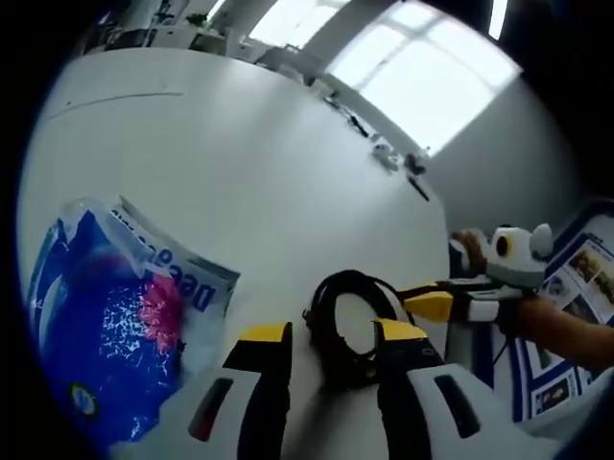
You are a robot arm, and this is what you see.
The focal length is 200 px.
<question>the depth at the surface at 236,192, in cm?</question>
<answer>Close to 17.6 cm.</answer>
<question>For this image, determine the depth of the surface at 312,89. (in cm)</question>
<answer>Around 98.2 cm.</answer>
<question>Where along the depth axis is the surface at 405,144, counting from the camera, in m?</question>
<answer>Estimated at 1.913 m.</answer>
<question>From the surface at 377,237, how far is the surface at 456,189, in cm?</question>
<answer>They're about 208.8 cm apart.</answer>
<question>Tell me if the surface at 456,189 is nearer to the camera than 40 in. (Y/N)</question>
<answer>N</answer>
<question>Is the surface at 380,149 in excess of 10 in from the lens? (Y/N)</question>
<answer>Y</answer>
